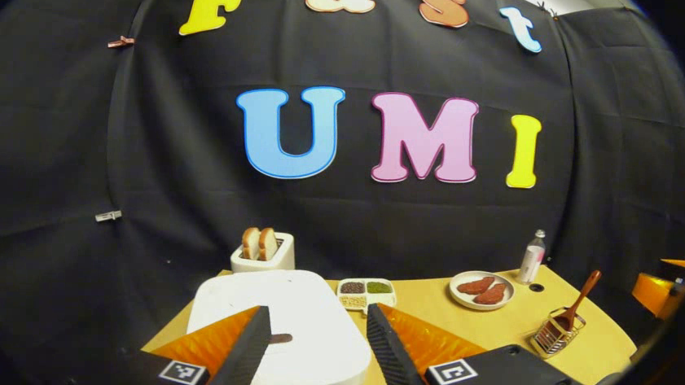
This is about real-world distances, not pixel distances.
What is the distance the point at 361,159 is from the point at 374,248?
0.32 metres

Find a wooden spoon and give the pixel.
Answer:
(580, 299)

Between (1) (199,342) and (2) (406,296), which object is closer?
(1) (199,342)

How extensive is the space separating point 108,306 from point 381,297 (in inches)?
36.99

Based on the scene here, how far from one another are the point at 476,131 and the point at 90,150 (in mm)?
1270

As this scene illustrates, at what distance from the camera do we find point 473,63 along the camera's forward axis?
699 millimetres

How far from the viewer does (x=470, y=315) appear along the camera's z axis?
551 millimetres

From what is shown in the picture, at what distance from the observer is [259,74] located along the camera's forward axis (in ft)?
2.31

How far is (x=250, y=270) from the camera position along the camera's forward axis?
56.5cm

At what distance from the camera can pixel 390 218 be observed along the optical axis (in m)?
0.80

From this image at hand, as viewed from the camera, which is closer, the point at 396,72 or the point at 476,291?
the point at 476,291

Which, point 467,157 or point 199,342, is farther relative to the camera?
point 467,157

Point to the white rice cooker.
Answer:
(288, 364)

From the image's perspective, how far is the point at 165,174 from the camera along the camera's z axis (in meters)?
0.73

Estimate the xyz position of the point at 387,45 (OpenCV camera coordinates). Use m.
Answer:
(0.155, -0.522, 0.690)

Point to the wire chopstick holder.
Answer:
(557, 333)

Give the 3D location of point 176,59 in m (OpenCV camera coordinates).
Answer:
(-0.567, -0.537, 0.662)

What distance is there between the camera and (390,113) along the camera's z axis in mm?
736

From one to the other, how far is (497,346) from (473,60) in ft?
3.08

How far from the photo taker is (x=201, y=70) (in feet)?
2.25
